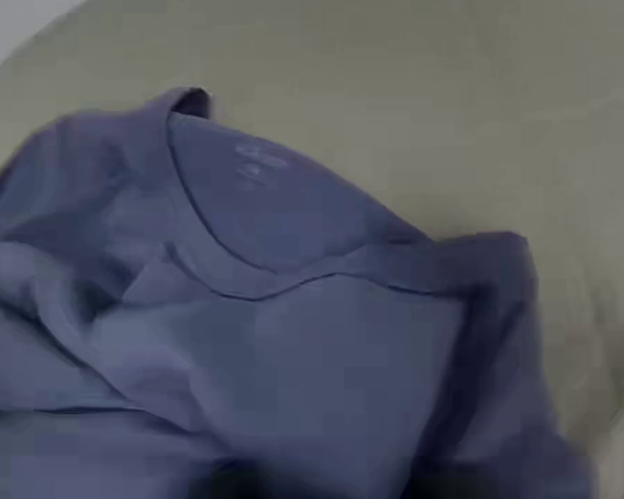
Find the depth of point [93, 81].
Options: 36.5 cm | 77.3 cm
36.5 cm
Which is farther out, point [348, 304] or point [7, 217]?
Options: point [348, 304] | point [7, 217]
point [7, 217]
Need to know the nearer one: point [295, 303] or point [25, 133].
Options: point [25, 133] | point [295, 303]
point [295, 303]
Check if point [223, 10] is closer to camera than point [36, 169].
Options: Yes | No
No
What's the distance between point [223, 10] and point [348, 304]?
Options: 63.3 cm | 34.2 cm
34.2 cm
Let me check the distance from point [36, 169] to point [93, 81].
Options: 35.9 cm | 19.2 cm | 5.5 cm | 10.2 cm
19.2 cm
